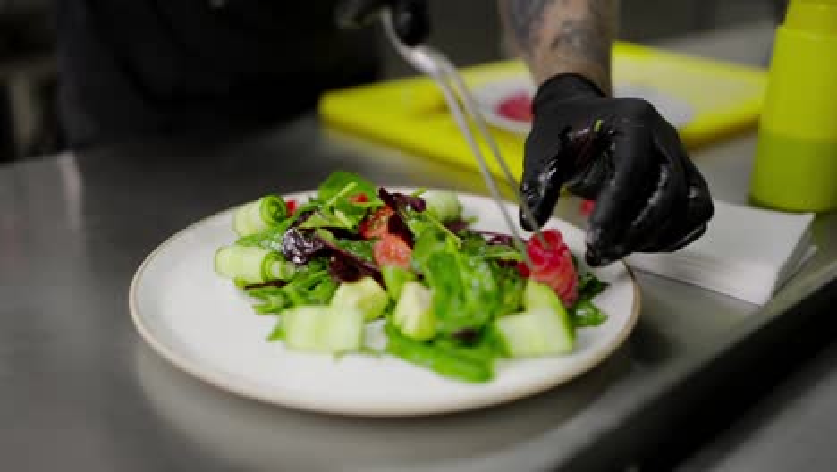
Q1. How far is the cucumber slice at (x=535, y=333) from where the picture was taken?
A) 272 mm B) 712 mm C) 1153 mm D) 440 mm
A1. B

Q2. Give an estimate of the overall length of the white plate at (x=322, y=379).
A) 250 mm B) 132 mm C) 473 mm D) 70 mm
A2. A

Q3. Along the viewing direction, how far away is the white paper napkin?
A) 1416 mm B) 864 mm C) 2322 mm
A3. B

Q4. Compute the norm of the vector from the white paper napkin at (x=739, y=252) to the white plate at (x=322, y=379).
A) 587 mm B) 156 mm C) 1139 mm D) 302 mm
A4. D

